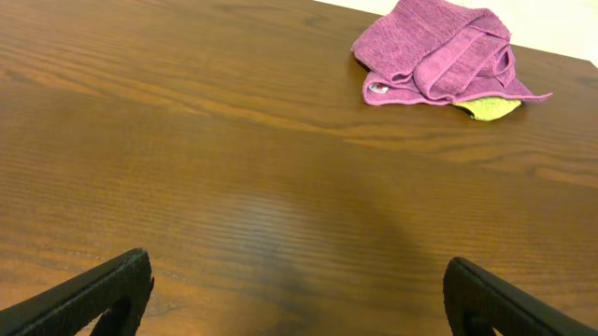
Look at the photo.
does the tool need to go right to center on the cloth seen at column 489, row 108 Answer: Yes
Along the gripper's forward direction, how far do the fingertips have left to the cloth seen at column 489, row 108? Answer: 0.307 m
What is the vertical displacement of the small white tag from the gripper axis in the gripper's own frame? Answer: Up by 0.004 m
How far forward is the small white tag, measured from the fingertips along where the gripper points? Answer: 0.310 m
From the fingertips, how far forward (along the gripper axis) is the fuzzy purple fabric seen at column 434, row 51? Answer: 0.352 m
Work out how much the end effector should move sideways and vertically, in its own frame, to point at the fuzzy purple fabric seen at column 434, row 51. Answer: Right by 0.180 m / up by 0.044 m
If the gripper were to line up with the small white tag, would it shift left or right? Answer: Right
